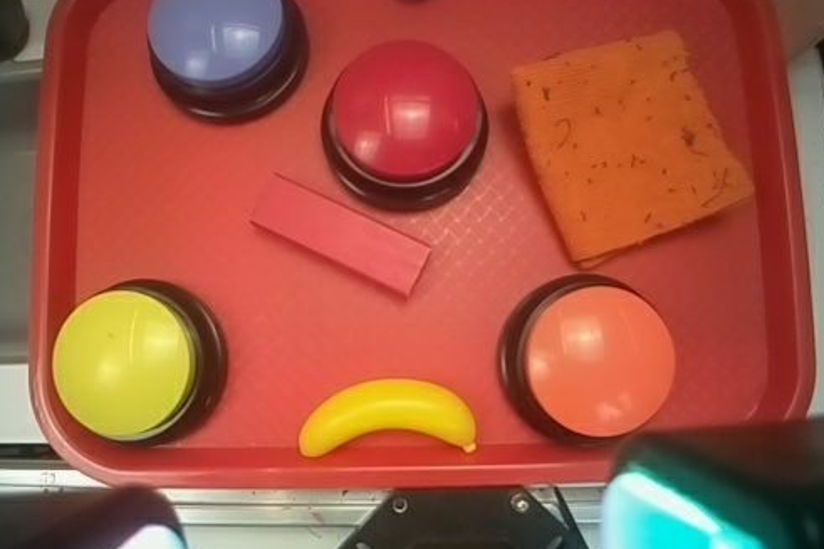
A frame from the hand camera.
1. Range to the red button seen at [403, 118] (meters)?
0.270 meters.
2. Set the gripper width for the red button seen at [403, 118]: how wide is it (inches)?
Maybe 2.9 inches.
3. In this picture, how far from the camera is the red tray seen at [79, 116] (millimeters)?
Depth: 303 millimeters.
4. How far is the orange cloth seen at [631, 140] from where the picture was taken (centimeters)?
28.6 centimeters from the camera.
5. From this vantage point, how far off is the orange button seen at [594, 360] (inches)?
The depth is 10.4 inches.
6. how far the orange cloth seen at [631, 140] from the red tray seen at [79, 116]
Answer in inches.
Roughly 12.0 inches in a straight line.
